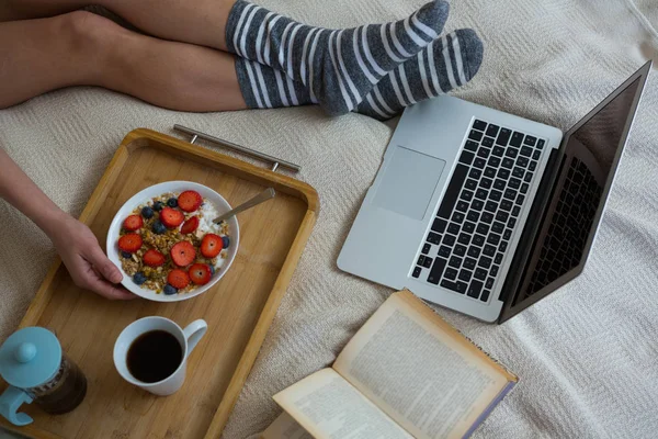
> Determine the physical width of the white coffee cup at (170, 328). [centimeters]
9.8 centimeters
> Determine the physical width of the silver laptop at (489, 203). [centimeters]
31.3 centimeters
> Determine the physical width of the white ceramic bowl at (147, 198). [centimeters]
16.0 centimeters
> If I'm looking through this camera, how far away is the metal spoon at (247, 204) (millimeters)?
1262 millimeters
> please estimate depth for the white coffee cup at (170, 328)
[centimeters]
117.5 centimeters
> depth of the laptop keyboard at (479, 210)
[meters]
1.348 meters
